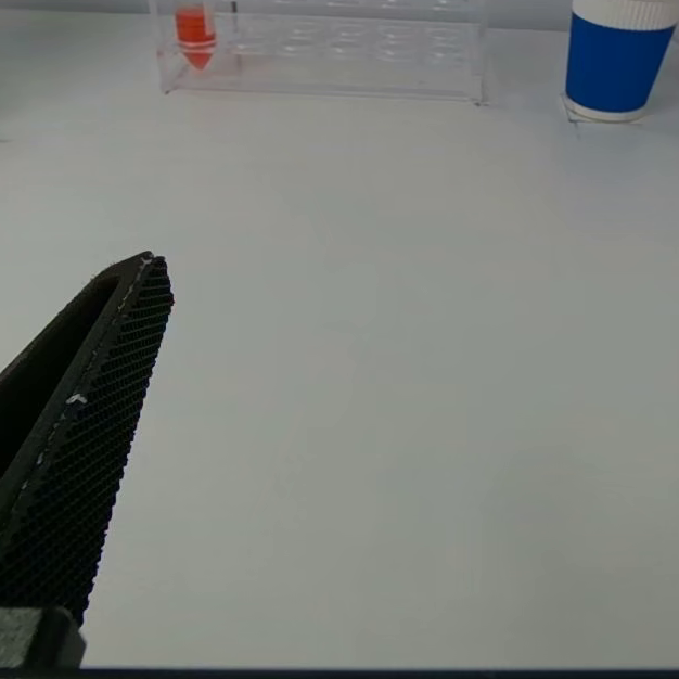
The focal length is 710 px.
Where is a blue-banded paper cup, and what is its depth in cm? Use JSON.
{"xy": [624, 21], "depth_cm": 45.2}
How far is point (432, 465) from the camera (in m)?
0.26
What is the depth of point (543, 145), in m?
0.47
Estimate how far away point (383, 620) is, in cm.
21.6
